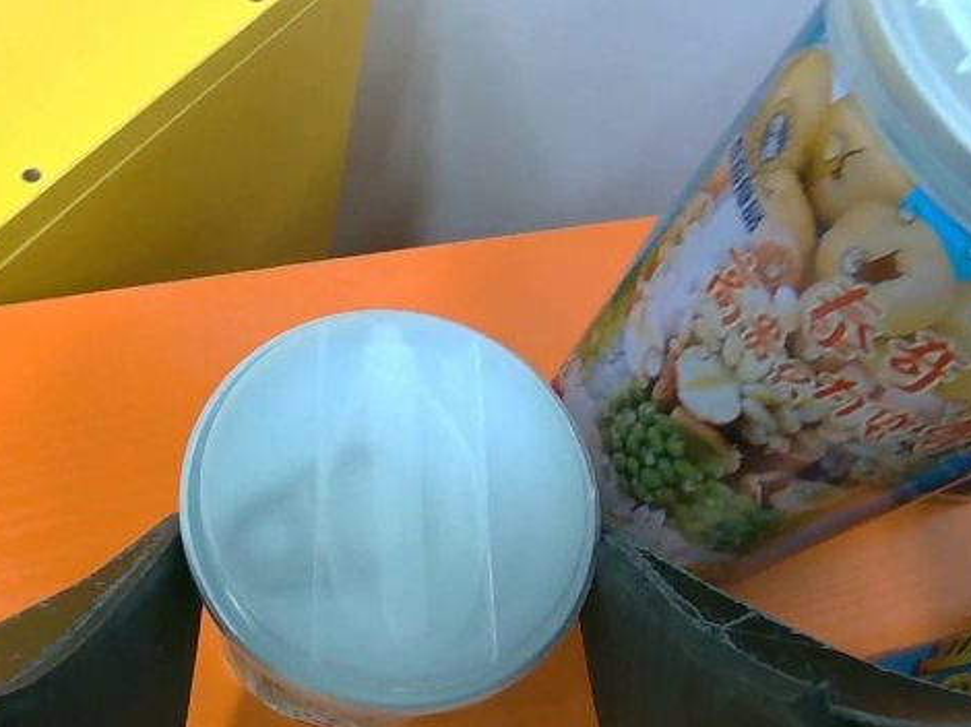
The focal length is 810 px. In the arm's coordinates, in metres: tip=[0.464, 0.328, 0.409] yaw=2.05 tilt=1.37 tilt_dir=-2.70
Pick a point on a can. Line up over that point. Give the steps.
Can: pixel (823, 343)
Going straight down, the gripper lands at: (392, 539)
Error right in the image ≈ 0.045 m
Error up in the image ≈ 0.006 m
Image right, in the arm's axes = (cos(yaw), sin(yaw)) = (cos(2.05), sin(2.05)) = (-0.461, 0.887)
Image up, in the arm's axes = (-sin(yaw), cos(yaw)) = (-0.887, -0.461)
Move = error right × image right + error up × image up = 0.045 × (-0.461, 0.887) + 0.006 × (-0.887, -0.461) = (-0.026, 0.037) m
Target = tip + move = (0.464, 0.328) + (-0.026, 0.037) = (0.438, 0.365) m
Length of the move = √((-0.026)² + 0.037²) = 0.045 m
Already lined up (within 0.02 m)? 0.045 ≥ 0.02, so no
